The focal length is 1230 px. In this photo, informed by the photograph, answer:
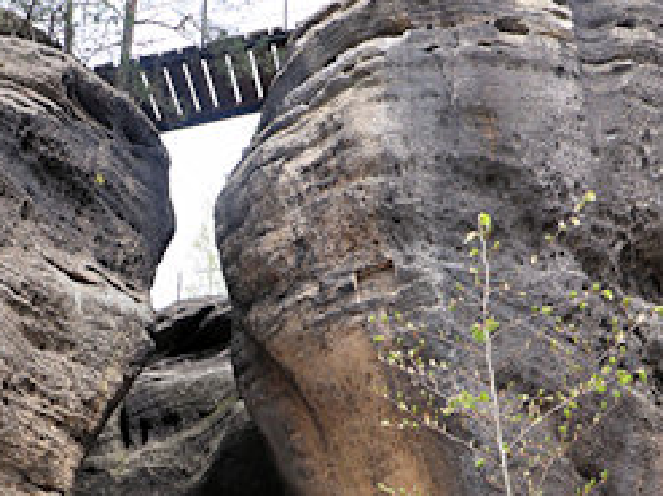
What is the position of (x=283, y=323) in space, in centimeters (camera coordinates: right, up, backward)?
(-43, -66, -1072)

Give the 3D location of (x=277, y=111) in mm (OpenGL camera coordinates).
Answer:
(-544, 1374, -12328)

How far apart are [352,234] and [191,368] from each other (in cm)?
546

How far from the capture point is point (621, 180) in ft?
36.4

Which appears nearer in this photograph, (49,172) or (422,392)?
(422,392)

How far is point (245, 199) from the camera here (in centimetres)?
1156

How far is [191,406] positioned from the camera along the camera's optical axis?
47.4ft

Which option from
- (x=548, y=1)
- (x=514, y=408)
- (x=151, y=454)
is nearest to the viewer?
(x=514, y=408)

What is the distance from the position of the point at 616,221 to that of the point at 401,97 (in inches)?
85.5

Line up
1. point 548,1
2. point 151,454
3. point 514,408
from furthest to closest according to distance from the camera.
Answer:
point 151,454
point 548,1
point 514,408

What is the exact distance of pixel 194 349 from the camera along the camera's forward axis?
52.6 ft

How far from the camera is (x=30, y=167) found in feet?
38.8

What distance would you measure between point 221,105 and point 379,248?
8.77 m

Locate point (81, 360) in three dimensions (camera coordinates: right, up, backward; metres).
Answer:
(-2.30, -1.04, -11.19)

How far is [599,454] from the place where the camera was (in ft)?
33.0

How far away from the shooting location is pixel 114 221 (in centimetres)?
1270

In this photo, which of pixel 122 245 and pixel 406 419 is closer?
pixel 406 419

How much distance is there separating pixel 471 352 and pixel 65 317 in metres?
3.83

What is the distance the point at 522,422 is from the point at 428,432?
0.76 m

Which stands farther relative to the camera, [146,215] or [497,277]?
[146,215]

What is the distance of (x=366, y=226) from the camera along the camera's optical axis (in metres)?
10.4

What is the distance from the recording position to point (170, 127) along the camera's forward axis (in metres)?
18.4

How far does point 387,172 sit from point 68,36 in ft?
24.2
